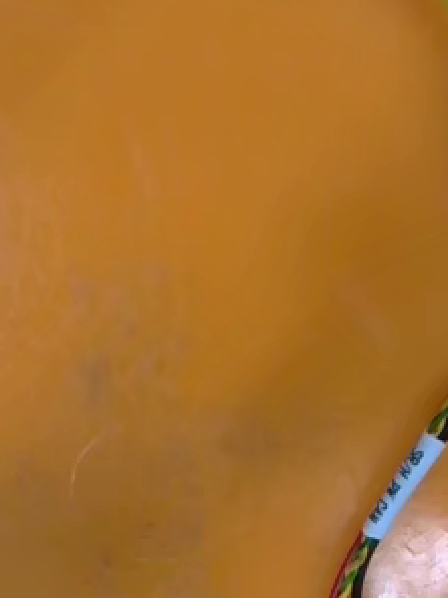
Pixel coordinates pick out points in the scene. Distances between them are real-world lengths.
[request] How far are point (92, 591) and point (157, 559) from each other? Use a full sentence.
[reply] Going straight from point (92, 591) to point (157, 559) covers 1.5 centimetres.
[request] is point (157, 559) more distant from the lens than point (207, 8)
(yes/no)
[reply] yes
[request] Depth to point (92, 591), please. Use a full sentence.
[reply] From the lens, point (92, 591) is about 15.1 centimetres away.
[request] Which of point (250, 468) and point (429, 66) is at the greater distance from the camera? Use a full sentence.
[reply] Depth comparison of point (250, 468) and point (429, 66): the farther is point (250, 468).
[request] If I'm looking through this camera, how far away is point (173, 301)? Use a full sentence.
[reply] The photo places point (173, 301) at a depth of 12.9 centimetres.
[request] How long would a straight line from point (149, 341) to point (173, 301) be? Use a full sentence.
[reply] Point (173, 301) lies at a distance from point (149, 341) of about 0.8 centimetres.
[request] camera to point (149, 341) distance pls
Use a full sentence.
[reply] The estimated depth of point (149, 341) from the camera is 13.2 centimetres.
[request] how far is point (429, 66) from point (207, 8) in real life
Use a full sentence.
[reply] In the real scene, point (207, 8) and point (429, 66) are separated by 3.4 centimetres, point to point.
